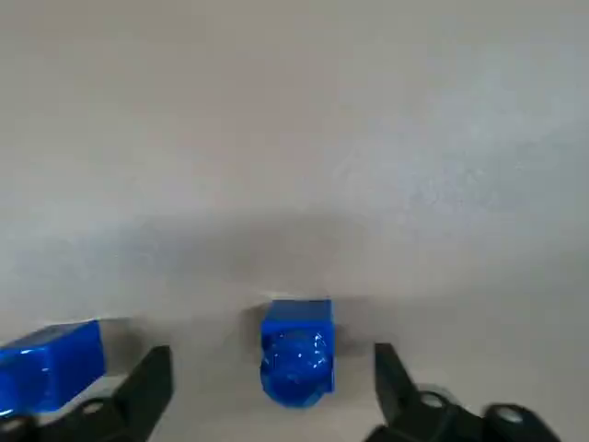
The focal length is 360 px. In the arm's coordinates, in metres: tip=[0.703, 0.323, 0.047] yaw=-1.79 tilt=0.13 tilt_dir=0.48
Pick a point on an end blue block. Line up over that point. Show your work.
End blue block: at (296, 360)
Going straight down, the gripper lands at: (276, 347)
Gap right in the image ≈ 0.010 m
Gap up in the image ≈ 0.000 m
Image right, in the arm's axes = (cos(yaw), sin(yaw)) = (cos(-1.79), sin(-1.79)) = (-0.217, -0.976)
Image up, in the arm's axes = (-sin(yaw), cos(yaw)) = (0.976, -0.217)
Move = gap right · image right + gap up · image up = 0.010 · (-0.217, -0.976) + 0.000 · (0.976, -0.217) = (-0.002, -0.010) m
Goal = tip + move = (0.703, 0.323) + (-0.002, -0.010) = (0.701, 0.313) m
Length of the move = √((-0.002)² + (-0.010)²) = 0.010 m
Lined up to begin with (within 0.02 m)? 0.010 < 0.02, so yes
